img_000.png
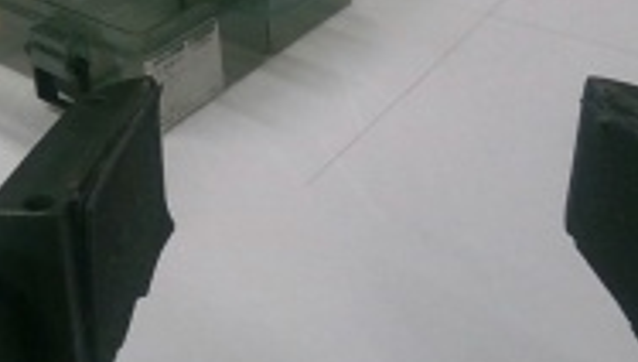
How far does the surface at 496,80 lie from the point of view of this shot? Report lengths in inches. 11.0
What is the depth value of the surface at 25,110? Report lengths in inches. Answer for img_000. 10.6
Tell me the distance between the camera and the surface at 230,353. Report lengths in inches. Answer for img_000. 7.3
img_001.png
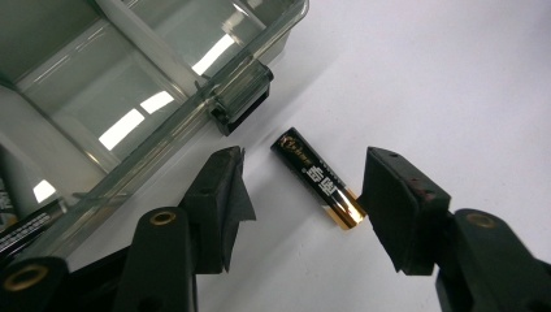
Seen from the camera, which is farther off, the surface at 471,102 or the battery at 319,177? surface at 471,102
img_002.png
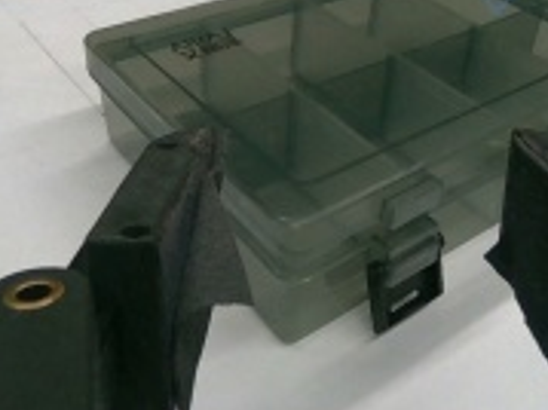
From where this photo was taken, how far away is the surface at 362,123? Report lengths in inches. 10.4
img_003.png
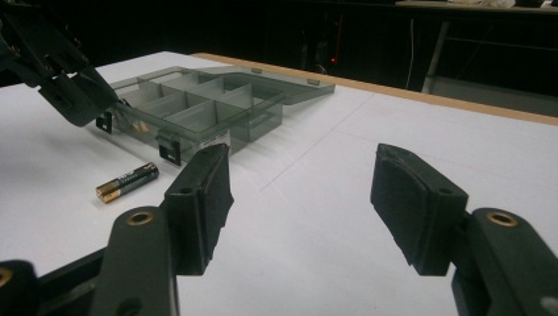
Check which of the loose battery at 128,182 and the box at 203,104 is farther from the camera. box
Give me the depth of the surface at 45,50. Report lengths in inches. 9.7
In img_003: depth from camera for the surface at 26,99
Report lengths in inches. 16.2
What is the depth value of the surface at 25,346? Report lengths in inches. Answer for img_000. 2.9
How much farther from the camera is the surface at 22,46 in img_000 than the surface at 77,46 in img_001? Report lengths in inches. 6.2
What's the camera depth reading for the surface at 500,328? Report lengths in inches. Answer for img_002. 8.3
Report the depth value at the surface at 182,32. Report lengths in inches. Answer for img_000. 9.5
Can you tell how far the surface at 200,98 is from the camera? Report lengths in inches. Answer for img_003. 12.4
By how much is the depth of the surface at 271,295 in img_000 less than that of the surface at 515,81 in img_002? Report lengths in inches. 2.6
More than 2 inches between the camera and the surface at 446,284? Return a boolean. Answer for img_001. True
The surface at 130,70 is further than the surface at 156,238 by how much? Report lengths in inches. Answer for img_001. 2.4
